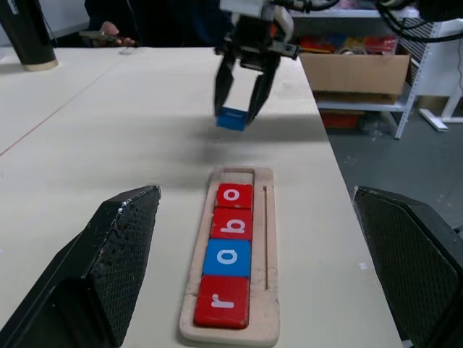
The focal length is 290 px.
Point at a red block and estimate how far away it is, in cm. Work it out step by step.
Location: (222, 304)
Edge pixels: (197, 300), (248, 303)
Apparent span = √((248 - 197)² + (303 - 300)²) = 51 px
True span ≈ 3.2 cm
Depth = focal length · true span / apparent span = 290 · 3.2 / 51 = 18.2 cm
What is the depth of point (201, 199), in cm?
26.7
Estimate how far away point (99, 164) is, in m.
0.314
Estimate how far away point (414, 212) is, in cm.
7.2
